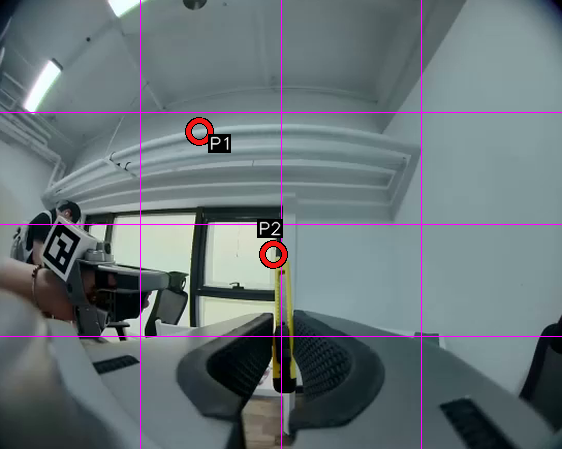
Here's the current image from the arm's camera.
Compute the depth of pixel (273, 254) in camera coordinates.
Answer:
1.54 metres
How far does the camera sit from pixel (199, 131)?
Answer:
0.94 metres
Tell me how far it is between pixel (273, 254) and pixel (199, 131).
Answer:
1.22 metres
